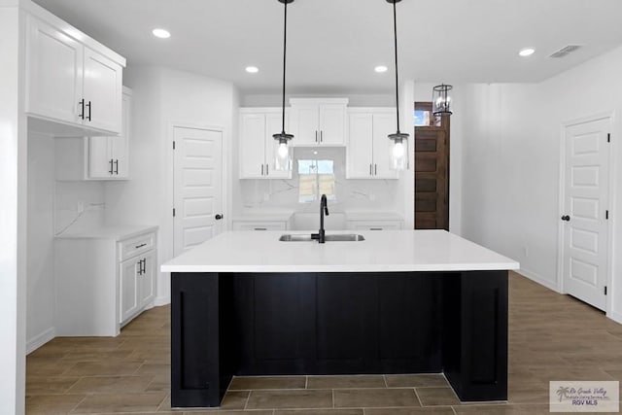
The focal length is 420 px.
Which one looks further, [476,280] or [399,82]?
[399,82]

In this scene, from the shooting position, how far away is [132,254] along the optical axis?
3793 mm

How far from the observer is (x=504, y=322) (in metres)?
2.42

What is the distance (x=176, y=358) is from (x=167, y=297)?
226cm

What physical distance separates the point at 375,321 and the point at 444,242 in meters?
0.79

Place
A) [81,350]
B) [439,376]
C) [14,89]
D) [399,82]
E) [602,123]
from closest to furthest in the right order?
[14,89] < [439,376] < [81,350] < [602,123] < [399,82]

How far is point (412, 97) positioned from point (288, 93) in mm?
1712

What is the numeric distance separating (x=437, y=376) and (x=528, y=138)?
394cm

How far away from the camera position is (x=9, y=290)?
2238 millimetres

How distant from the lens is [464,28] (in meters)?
3.41

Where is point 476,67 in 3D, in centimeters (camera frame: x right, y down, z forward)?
(177, -149, 445)

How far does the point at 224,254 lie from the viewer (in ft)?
8.27

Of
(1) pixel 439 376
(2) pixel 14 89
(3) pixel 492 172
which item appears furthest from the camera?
(3) pixel 492 172

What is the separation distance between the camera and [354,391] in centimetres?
256

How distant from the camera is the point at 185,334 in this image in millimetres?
2395

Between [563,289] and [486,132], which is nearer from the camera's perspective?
[563,289]

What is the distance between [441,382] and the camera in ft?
8.73

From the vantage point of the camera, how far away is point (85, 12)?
10.3 ft

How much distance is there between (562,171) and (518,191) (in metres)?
1.03

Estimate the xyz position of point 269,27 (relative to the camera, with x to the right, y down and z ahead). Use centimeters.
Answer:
(-34, -147, 342)

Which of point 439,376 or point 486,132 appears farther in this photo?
point 486,132

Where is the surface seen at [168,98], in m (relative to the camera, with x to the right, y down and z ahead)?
(-1.53, -1.17, 4.48)

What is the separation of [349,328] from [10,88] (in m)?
2.40
